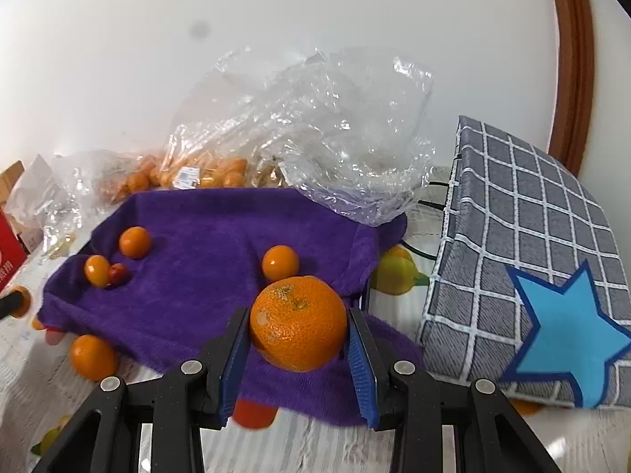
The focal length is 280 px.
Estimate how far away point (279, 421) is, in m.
0.154
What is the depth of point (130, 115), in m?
0.466
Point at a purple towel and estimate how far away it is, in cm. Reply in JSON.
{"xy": [202, 252], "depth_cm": 28.7}
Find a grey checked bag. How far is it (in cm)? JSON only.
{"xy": [518, 244], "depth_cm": 20.5}
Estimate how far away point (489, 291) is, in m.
0.186
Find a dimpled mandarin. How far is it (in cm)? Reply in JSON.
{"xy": [298, 332], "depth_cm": 9.9}
